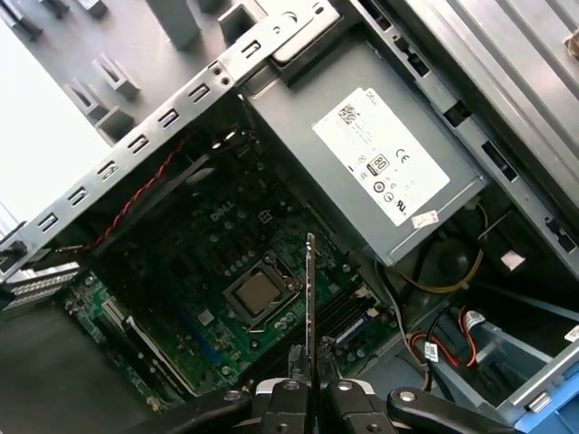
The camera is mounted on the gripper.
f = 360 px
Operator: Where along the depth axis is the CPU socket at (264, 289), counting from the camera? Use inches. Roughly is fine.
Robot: ~14 in
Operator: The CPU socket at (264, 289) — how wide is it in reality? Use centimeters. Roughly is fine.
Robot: ~7 cm
